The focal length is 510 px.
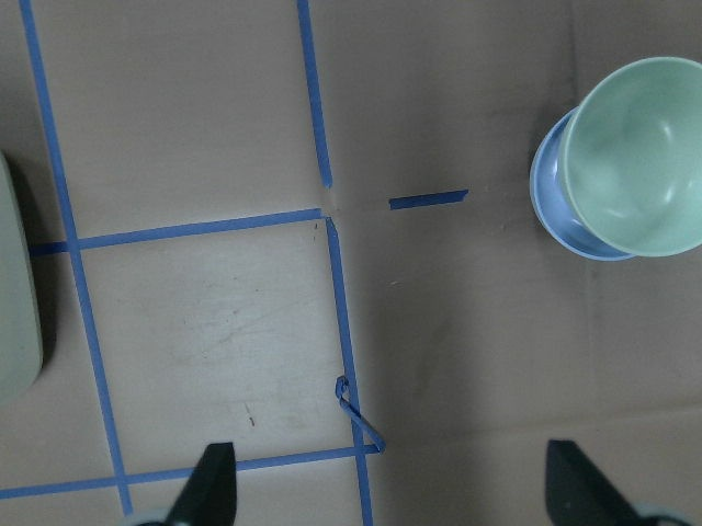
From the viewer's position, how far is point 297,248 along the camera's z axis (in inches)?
18.74

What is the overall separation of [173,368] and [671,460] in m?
0.509

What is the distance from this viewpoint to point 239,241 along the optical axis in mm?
474

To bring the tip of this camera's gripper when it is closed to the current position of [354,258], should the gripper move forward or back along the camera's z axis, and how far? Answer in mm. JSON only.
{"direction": "forward", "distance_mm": 318}

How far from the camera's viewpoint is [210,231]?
47.1cm

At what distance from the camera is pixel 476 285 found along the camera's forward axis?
485 mm

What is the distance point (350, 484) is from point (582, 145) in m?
0.392

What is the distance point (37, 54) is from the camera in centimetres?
44.6

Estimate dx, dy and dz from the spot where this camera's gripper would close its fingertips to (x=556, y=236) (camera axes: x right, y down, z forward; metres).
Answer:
(0.156, -0.080, 0.263)

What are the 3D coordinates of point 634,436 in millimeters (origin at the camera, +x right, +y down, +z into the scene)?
(282, 177, 511)

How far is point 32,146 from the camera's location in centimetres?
45.7

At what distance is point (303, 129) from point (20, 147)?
25.6 centimetres

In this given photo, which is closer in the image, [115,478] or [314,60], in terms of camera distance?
[314,60]

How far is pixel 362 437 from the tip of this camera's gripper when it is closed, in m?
0.364

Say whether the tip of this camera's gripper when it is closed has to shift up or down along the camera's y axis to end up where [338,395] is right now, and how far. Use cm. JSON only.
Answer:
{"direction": "down", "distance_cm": 7.2}

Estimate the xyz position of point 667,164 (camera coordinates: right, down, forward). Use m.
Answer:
(0.268, -0.084, 0.434)

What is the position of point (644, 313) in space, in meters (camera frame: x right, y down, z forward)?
(0.281, 0.050, 0.493)

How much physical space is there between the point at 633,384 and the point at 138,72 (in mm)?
553

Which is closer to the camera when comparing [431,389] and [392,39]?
[392,39]

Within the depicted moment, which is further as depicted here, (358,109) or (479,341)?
(479,341)

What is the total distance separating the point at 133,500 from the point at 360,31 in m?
0.504

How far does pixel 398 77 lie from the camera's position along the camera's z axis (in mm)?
456

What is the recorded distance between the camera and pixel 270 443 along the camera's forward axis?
50.4cm

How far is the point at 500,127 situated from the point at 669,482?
0.403 m

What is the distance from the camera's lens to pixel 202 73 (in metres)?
0.452
